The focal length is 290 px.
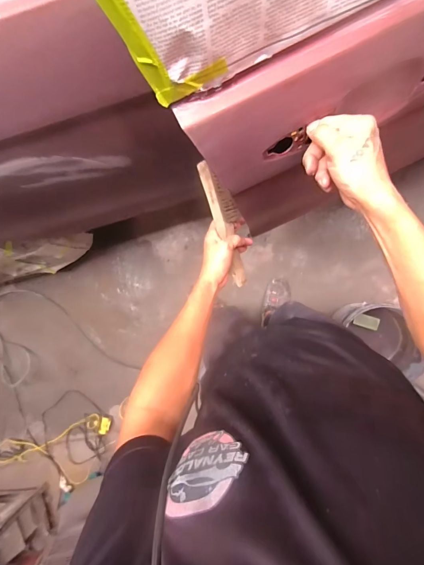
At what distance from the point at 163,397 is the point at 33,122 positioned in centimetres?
48.7

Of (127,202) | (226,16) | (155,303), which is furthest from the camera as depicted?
(155,303)

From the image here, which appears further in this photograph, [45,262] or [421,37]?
[45,262]

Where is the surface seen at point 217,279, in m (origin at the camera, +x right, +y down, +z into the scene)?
(0.010, -0.006, 0.526)

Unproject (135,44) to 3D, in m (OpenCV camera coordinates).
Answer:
(-0.063, -0.196, 0.236)

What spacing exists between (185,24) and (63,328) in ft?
5.180

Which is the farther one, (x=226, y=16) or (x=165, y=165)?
(x=165, y=165)

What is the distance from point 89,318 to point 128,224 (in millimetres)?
532

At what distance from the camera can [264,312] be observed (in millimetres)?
1305

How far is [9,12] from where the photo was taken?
34.8 cm

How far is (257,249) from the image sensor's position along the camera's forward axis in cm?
139.3

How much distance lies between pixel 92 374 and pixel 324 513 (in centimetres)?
154.5

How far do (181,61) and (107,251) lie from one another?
1.347m

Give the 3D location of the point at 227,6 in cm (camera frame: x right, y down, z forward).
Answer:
(1.3, -22.4, 23.2)

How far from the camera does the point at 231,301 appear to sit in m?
1.511

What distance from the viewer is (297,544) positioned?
175mm

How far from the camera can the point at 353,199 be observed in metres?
0.336

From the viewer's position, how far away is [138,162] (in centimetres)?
105.4

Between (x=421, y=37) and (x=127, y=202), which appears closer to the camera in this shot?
(x=421, y=37)

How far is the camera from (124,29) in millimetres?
224

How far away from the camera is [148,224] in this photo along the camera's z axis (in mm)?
1440

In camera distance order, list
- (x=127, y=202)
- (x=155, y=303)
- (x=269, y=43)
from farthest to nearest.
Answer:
(x=155, y=303)
(x=127, y=202)
(x=269, y=43)

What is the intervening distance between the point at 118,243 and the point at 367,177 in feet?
4.427
